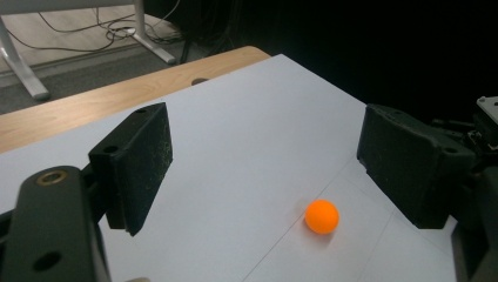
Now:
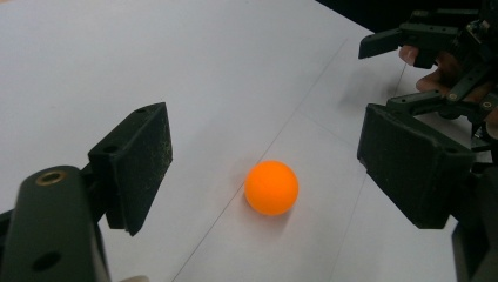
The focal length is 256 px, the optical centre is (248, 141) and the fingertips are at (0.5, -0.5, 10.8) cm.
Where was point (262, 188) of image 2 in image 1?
[316, 215]
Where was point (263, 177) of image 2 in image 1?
[318, 207]
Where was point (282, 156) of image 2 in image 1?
[329, 199]
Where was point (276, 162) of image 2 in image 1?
[326, 201]
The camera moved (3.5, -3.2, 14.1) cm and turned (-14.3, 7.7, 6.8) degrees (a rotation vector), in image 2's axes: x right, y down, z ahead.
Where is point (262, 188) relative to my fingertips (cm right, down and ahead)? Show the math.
Same point in image 1: (316, 215)
Lens distortion: small
With the camera's turn undone = (316, 215) rotated by (14.3, -7.7, -6.8) degrees = (282, 142)
Parallax in y = 142 − 188 = -46 px
Pixels from centre = 142 − 141 = 1 px
Depth = (focal length × move down − pixels from centre × move ahead) / parallax = (256 × (-3.2) − 1 × 14.1) / (-46) = (-819.2 − 14.1) / (-46) = -833.3 / (-46) = 18.1 cm
Right of the camera = (x − centre x) × depth / focal length = (262 − 248) × 18.1 / 256 = 1.0 cm
Down from the camera = (y − centre y) × depth / focal length = (188 − 141) × 18.1 / 256 = 3.3 cm
From the fingertips = (right, down, depth) − fingertips = (1.0, 3.3, 18.1) − (0.5, -0.5, 10.8) = (0.5, 3.8, 7.3) cm
Between the fingers? no
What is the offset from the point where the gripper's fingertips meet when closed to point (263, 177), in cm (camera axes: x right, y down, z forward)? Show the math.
Same point in image 1: (318, 207)
Lens distortion: small
With the camera's turn undone = (318, 207) rotated by (14.3, -7.7, -6.8) degrees = (284, 135)
Parallax in y = 135 − 177 = -42 px
Pixels from centre = 135 − 141 = -6 px
Depth = (focal length × move down − pixels from centre × move ahead) / parallax = (256 × (-3.2) − (-6) × 14.1) / (-42) = (-819.2 − (-84.6)) / (-42) = -734.6 / (-42) = 17.5 cm
Right of the camera = (x − centre x) × depth / focal length = (263 − 248) × 17.5 / 256 = 1.0 cm
Down from the camera = (y − centre y) × depth / focal length = (177 − 141) × 17.5 / 256 = 2.5 cm
From the fingertips = (right, down, depth) − fingertips = (1.0, 2.5, 17.5) − (0.5, -0.5, 10.8) = (0.5, 3.0, 6.7) cm
Between the fingers? no
